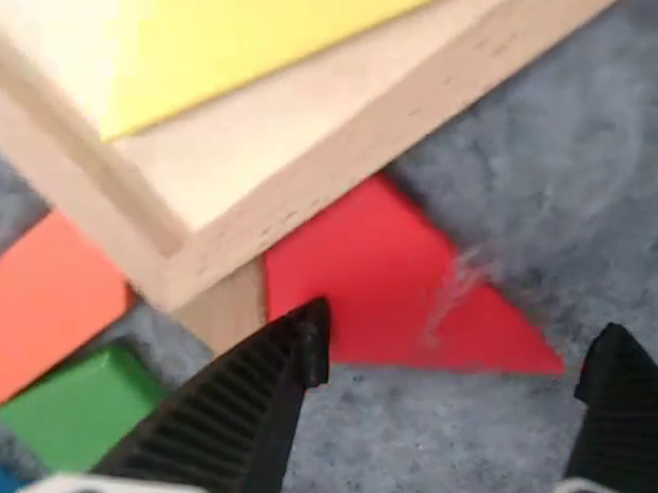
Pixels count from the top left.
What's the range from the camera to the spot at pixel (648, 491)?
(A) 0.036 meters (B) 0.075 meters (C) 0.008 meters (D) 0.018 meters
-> (B) 0.075 meters
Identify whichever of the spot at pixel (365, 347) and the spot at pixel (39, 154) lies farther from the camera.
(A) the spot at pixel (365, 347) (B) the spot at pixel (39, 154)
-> (A) the spot at pixel (365, 347)
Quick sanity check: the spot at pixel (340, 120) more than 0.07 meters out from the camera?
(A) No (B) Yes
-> (B) Yes
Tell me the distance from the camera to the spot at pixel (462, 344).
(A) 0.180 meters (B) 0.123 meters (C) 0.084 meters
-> (B) 0.123 meters
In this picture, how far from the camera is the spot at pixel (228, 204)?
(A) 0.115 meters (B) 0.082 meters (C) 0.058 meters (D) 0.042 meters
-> (A) 0.115 meters
